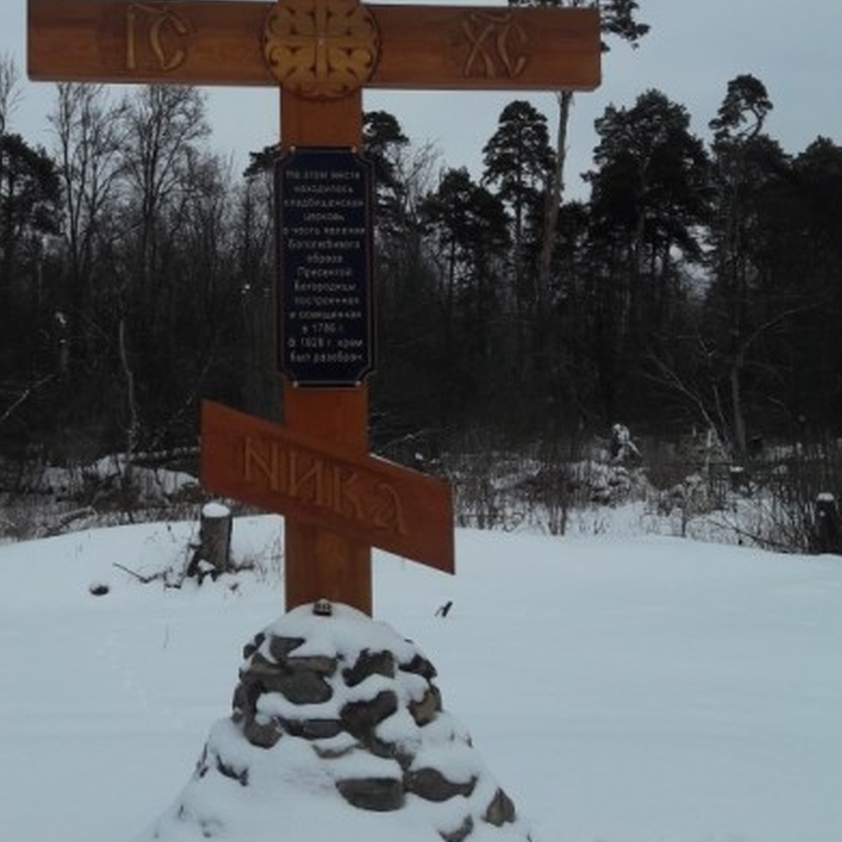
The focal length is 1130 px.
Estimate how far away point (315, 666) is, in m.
3.389
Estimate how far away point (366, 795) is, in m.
3.188
